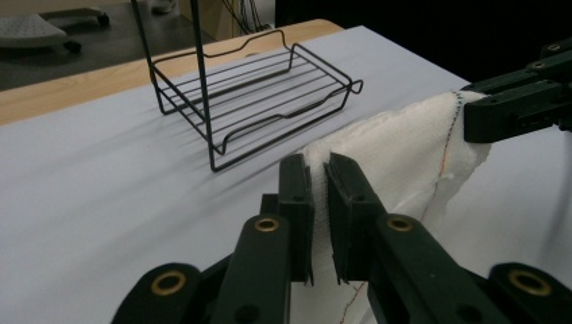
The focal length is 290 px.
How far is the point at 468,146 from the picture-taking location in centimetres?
15.6

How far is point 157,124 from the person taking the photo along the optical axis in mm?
321

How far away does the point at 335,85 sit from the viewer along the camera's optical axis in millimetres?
432

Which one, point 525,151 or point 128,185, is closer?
point 128,185

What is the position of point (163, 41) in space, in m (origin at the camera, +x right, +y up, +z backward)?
(-0.714, 0.705, -1.695)

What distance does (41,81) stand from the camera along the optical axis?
1.305 m

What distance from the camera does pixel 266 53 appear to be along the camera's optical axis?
465mm

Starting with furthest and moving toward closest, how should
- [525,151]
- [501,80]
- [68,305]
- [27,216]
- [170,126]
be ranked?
[525,151], [170,126], [27,216], [68,305], [501,80]

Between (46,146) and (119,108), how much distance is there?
0.080 metres

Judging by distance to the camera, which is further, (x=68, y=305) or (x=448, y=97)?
(x=68, y=305)

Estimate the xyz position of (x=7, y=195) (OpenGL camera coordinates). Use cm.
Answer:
(-23.0, -2.7, -24.0)

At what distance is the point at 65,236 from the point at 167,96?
0.634 ft

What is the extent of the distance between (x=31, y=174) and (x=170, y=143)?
0.119 m

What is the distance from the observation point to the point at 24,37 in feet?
4.386

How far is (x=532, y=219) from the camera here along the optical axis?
0.299 metres

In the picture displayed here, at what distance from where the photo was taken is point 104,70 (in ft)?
1.346

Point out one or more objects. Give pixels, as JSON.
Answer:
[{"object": "cloth", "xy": [397, 151]}]

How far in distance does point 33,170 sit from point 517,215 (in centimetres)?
46.9
